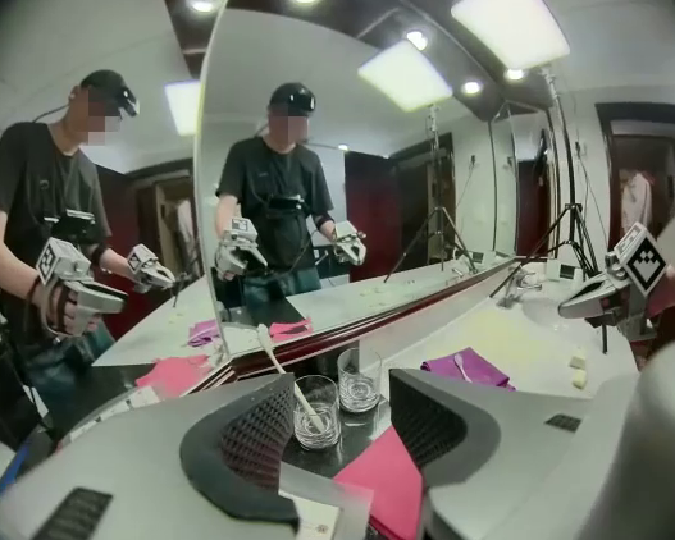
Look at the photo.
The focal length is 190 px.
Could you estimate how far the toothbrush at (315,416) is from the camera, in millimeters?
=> 212 millimeters
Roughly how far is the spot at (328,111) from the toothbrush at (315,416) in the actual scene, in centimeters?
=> 195.7 centimeters
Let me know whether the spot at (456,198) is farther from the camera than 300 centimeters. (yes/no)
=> No
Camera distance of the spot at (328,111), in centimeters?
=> 139.9 centimeters
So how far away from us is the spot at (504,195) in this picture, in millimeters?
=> 1198 millimeters
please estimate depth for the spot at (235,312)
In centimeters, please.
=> 76.1 centimeters
